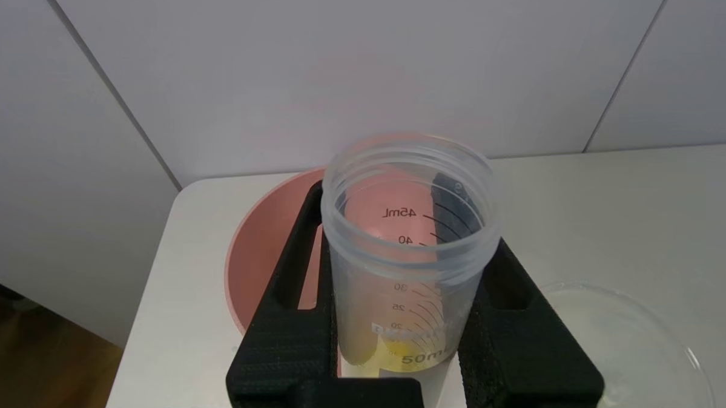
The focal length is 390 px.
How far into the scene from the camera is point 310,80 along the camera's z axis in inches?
11.73

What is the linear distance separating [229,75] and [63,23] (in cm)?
10.8

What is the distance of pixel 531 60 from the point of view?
0.295 metres

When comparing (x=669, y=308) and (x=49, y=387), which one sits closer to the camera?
(x=669, y=308)

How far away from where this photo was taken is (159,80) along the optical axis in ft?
0.951

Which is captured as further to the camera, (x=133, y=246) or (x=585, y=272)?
(x=133, y=246)

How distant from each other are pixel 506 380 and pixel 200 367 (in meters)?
0.286

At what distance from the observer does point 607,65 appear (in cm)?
30.1

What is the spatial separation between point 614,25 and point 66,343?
4.372 feet

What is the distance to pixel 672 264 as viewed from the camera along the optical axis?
12.06 inches

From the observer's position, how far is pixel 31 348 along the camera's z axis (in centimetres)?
101.8

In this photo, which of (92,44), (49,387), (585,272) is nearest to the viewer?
(92,44)

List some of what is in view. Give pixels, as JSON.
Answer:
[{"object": "yellow tube", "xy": [409, 253]}]

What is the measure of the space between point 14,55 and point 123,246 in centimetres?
28.1

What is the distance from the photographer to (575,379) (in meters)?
0.065

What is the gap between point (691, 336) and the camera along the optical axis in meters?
0.276

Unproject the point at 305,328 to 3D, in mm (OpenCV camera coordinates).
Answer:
(-11, 23, 73)

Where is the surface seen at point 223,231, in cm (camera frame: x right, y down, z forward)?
(-12.7, 2.5, 35.3)
